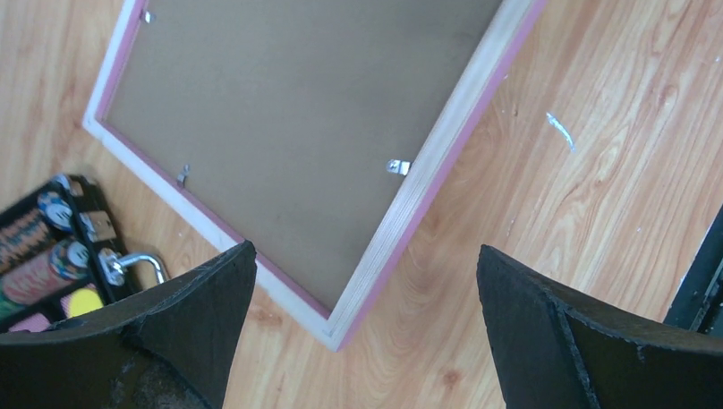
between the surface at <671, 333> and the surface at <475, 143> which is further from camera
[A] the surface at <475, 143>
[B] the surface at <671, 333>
A
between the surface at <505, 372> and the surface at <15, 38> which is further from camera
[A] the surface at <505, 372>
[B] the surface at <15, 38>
B
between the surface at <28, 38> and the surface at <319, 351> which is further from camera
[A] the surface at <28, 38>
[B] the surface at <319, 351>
A
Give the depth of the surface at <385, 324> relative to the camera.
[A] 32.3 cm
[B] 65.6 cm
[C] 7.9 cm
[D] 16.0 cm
A
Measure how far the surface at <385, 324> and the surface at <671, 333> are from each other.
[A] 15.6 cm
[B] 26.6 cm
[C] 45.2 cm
B
